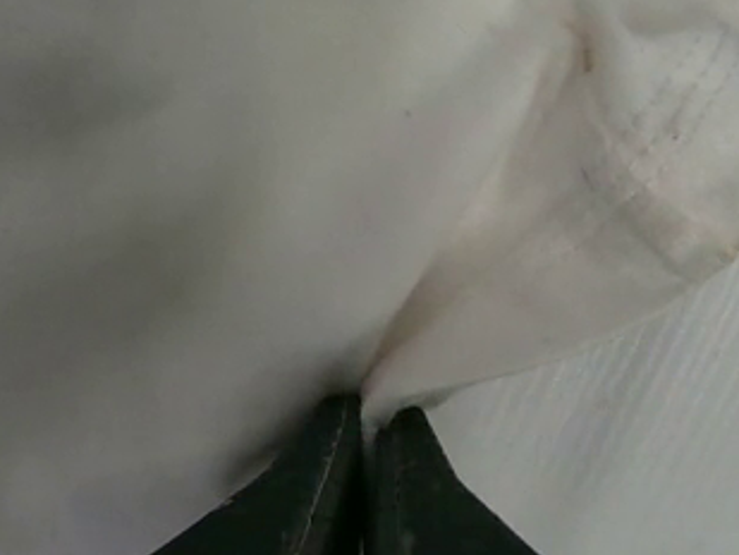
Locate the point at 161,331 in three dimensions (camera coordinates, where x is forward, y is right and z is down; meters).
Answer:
(0.136, -0.030, 0.008)

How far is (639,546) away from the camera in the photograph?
0.19 metres

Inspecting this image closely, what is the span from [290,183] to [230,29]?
2.2 cm

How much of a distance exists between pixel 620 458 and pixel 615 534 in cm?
1.8

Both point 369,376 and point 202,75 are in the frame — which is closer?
point 202,75

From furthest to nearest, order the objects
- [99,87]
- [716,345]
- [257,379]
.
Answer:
[716,345], [257,379], [99,87]

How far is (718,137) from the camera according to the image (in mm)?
151

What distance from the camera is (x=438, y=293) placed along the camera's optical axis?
0.15m

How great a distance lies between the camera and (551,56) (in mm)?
140

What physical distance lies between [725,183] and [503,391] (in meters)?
0.05

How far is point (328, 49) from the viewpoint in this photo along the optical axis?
128 mm

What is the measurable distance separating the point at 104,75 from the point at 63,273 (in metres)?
0.03

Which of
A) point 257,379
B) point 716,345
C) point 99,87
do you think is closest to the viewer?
point 99,87

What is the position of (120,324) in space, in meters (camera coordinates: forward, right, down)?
(0.134, -0.035, 0.007)

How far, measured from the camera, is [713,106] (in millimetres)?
149

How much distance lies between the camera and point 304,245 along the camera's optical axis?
5.43 inches

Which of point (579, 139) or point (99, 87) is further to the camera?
point (579, 139)

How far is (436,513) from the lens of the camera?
0.325 feet

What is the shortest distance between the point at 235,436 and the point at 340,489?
35 millimetres

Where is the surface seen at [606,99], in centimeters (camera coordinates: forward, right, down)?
(14.4, 3.7, -2.7)

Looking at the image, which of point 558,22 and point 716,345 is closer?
point 558,22

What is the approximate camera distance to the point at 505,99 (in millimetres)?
139

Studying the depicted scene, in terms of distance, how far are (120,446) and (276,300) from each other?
32 mm
